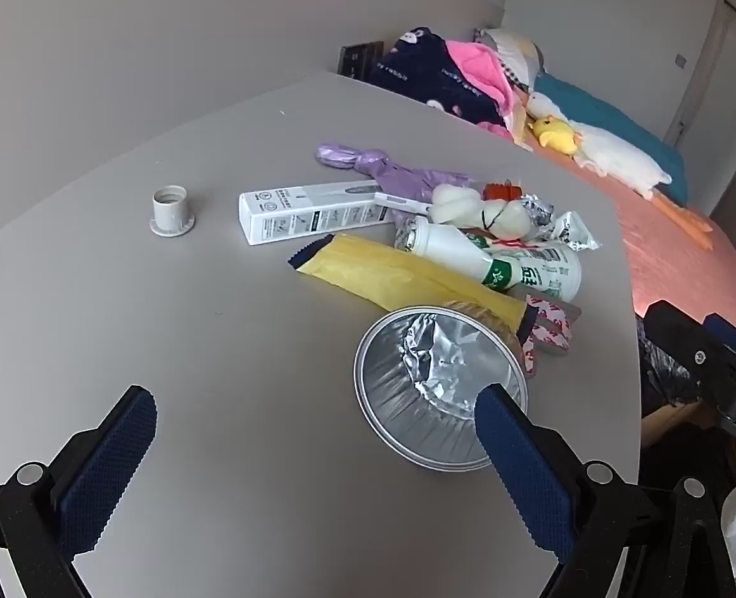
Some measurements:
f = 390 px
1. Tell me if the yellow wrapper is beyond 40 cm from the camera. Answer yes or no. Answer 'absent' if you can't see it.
No.
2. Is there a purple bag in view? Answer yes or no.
Yes.
